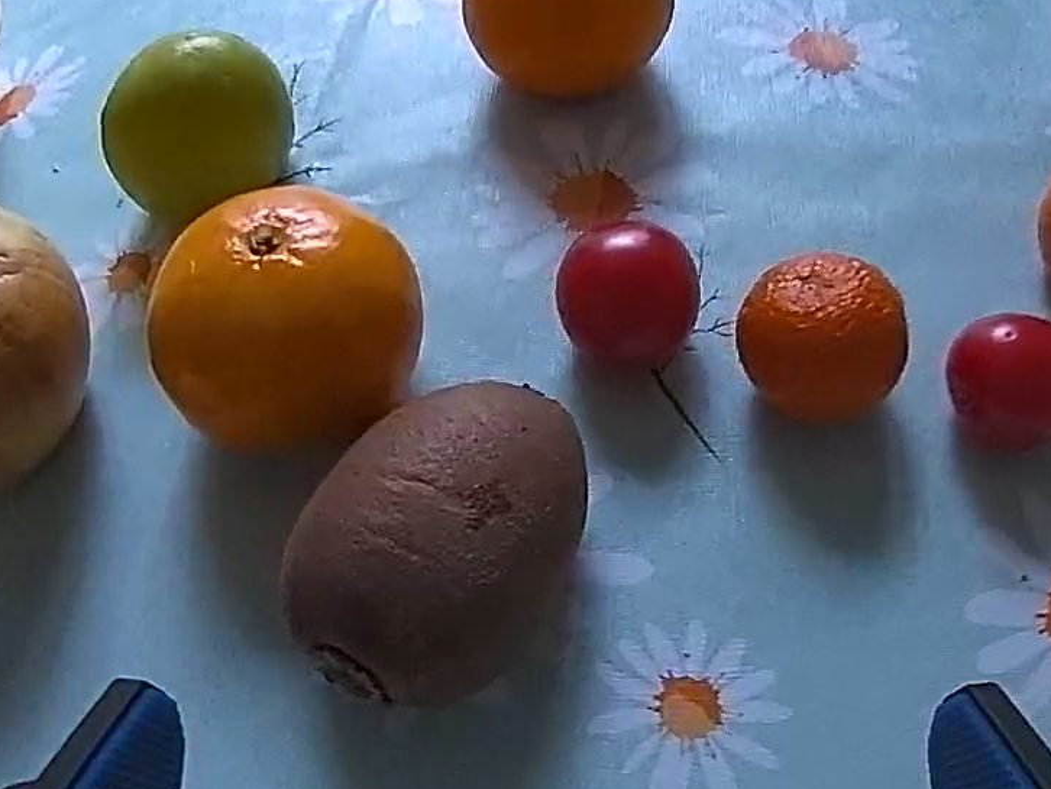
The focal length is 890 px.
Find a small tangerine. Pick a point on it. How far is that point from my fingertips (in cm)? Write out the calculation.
Where the fingertips would meet: pixel (556, 687), depth ≈ 12.9 cm
Small tangerine: pixel (820, 338), depth ≈ 16.6 cm
Forward = object depth − fingertip depth = 16.6 − 12.9 = 3.7 cm
Right of the fingertips ≈ 5.1 cm
Down from the fingertips ≈ -5.7 cm
Distance = √(forward² + right² + down²) = √(3.7² + 5.1² + (-5.7)²) = 8.5 cm
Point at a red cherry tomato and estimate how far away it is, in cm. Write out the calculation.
Location: (629, 294)
Edge pixels: (627, 219), (627, 369)
Span in the image = 369 − 219 = 150 px
Physical span ≈ 3.3 cm
Depth = focal length × physical span / span in the image = 890 × 3.3 / 150 = 19.6 cm
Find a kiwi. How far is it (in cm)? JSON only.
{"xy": [436, 562], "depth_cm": 14.4}
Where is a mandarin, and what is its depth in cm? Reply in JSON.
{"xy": [566, 7], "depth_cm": 20.8}
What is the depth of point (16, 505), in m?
0.194
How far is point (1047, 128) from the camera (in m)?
0.228
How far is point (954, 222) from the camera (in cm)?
21.3
